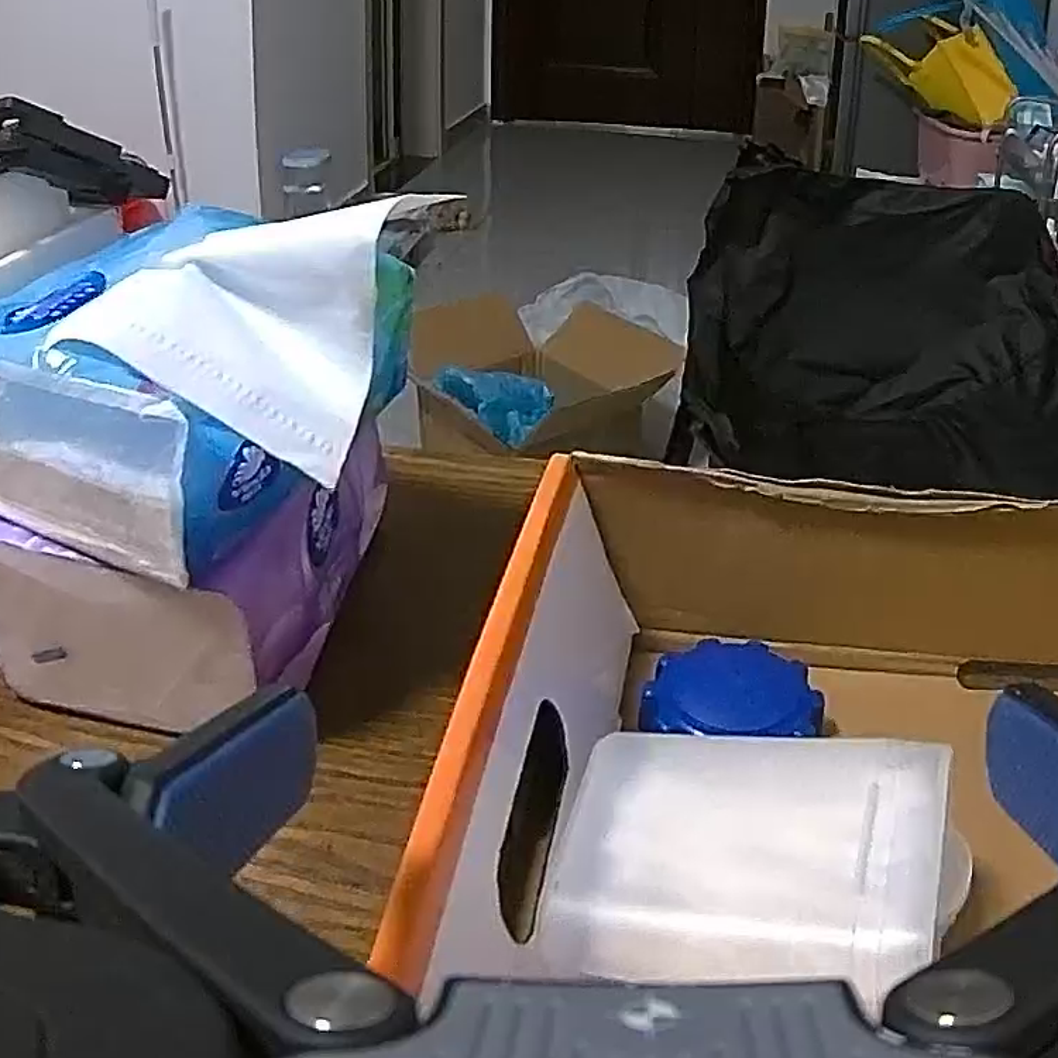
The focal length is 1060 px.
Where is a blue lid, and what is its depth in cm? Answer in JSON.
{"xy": [725, 687], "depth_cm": 29.6}
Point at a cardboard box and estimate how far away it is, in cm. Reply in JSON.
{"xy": [600, 363], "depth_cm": 176.9}
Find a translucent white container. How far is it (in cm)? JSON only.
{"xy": [701, 859], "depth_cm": 20.5}
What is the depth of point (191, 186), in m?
2.42
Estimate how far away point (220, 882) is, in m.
0.07
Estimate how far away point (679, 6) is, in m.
4.18
